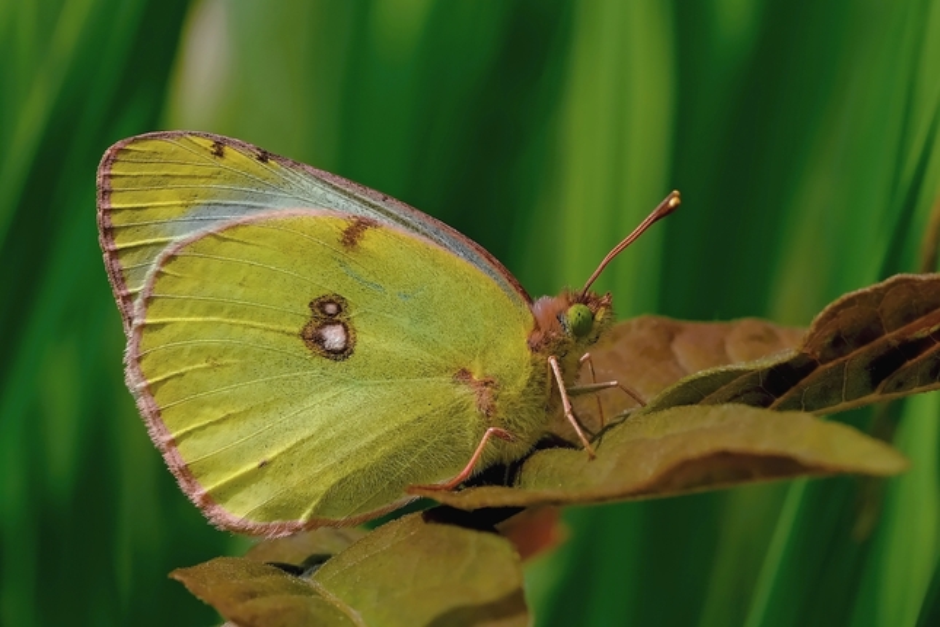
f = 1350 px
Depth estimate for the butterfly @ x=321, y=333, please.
7.0 cm.

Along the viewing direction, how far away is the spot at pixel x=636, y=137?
8.6 cm.

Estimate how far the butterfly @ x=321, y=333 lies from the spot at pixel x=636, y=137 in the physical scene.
2.7 cm.

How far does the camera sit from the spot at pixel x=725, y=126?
8.6 cm.

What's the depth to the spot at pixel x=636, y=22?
8.4 cm.

